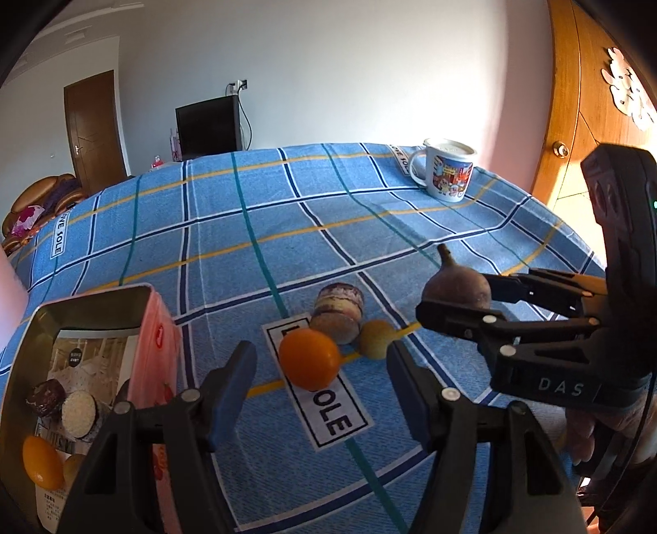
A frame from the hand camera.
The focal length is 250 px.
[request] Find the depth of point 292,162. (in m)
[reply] 0.359 m
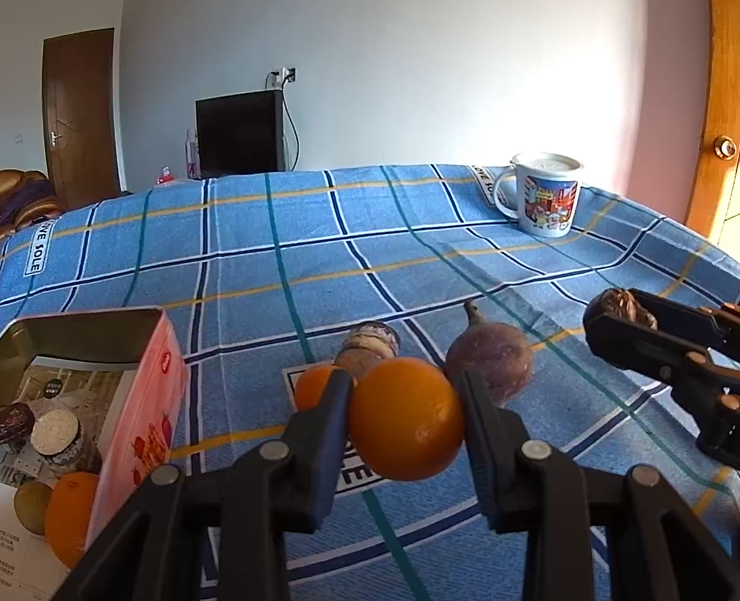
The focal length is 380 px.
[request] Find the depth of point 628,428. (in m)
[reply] 0.169 m
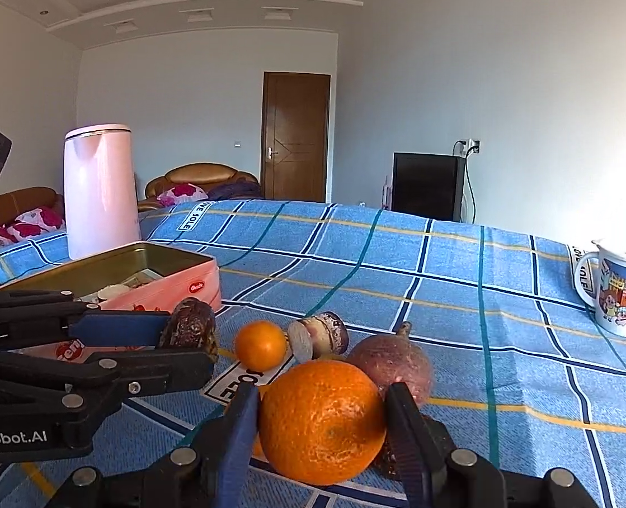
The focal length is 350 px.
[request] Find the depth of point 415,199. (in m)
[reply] 1.991 m
